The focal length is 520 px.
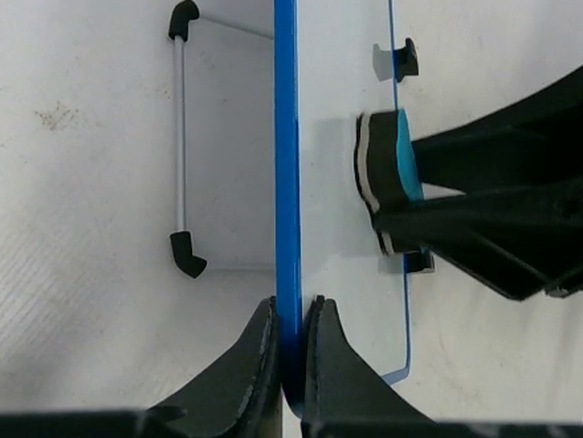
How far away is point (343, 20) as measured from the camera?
22.0cm

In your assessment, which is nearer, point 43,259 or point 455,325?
point 43,259

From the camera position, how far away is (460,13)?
449 mm

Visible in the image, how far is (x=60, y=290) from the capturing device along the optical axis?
0.823 feet

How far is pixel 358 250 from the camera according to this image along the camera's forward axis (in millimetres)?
216

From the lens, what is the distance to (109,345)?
25.4 centimetres

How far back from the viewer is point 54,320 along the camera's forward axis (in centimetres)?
24.6

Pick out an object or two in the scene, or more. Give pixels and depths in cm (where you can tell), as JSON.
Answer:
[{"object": "eraser", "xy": [382, 174], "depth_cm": 21.7}, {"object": "wire stand", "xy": [182, 128]}]

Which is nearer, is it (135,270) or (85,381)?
(85,381)

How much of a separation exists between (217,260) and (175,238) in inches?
1.05

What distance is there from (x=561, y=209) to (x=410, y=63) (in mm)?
188

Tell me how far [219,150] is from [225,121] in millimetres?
19

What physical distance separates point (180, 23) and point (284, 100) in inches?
7.97

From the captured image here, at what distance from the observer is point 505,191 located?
0.21m

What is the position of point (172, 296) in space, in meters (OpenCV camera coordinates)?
(-0.062, 0.041, 0.275)

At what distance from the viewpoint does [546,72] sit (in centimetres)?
49.5

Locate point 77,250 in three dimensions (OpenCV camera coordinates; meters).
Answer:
(-0.104, 0.015, 0.259)

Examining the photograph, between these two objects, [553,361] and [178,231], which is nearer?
[178,231]
